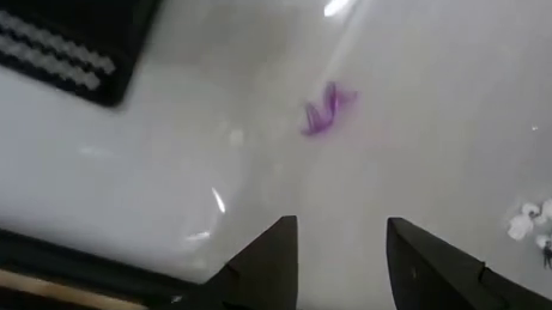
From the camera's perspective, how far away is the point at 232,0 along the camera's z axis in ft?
0.809

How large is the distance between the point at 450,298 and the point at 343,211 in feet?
0.818

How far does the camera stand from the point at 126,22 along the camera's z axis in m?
0.242

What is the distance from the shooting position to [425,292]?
2.98 inches

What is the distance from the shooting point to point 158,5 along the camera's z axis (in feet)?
0.801

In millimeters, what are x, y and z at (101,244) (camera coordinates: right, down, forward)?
(-134, 69, 307)

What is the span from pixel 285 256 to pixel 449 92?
0.246 meters

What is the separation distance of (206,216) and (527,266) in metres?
0.308

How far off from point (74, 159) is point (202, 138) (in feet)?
0.290

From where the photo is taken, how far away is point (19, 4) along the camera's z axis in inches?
9.26

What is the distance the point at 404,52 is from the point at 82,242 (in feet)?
0.907

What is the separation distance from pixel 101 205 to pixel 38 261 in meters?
0.061

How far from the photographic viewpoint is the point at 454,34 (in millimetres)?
263

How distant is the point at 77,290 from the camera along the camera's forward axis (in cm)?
30.2

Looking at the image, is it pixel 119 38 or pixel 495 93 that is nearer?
pixel 119 38

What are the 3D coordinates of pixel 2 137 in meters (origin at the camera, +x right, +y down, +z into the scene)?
(-0.179, -0.012, 0.269)

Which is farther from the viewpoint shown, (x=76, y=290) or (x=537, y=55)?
(x=76, y=290)

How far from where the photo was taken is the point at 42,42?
225mm

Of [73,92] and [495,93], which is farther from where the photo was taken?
[495,93]

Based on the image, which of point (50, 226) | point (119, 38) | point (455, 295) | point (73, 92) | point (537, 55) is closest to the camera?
point (455, 295)

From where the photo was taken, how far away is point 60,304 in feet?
1.007

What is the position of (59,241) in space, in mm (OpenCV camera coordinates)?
(-162, 65, 303)

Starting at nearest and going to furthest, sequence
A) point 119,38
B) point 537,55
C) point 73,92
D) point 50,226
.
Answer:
point 73,92
point 119,38
point 537,55
point 50,226
